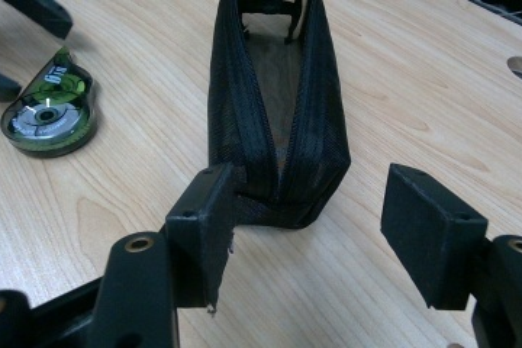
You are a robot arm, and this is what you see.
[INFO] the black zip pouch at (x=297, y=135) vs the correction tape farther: The correction tape.
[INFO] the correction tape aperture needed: 0.067 meters.
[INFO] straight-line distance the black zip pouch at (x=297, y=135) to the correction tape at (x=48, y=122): 0.157 meters.
